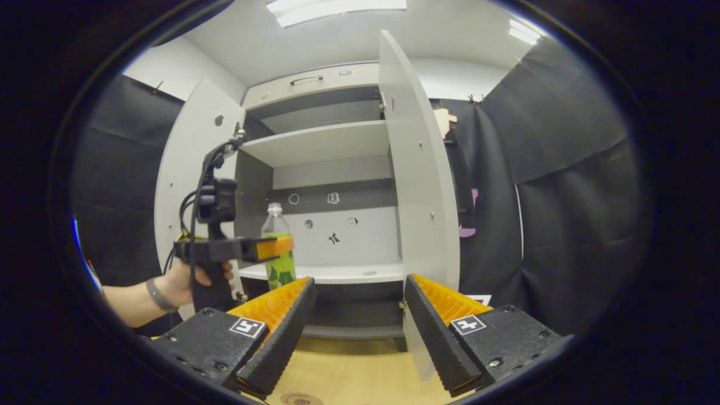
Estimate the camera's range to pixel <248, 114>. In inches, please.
19.8 inches
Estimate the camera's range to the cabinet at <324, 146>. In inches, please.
23.1 inches
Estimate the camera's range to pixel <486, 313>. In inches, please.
2.6 inches
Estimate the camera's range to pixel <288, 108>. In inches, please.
21.1 inches
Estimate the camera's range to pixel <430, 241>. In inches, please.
8.0 inches
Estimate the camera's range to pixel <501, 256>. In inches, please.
31.1 inches
